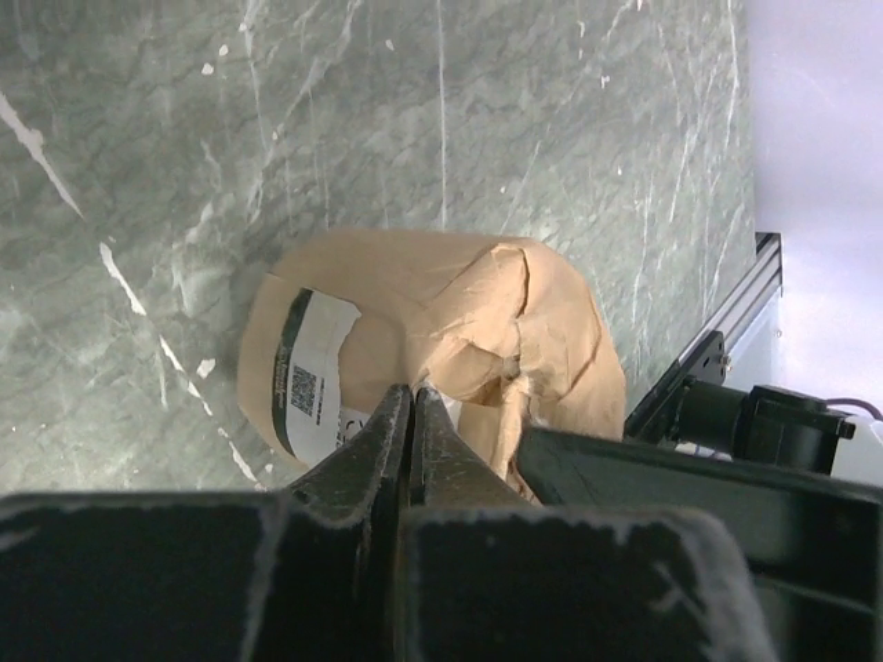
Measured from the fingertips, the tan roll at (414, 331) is 2.5 centimeters away.
